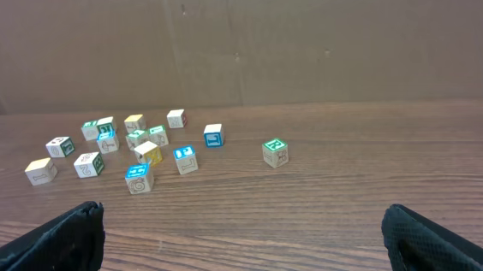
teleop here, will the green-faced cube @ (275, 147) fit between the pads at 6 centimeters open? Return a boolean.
True
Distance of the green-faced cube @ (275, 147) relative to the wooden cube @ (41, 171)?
About 38.4 centimeters
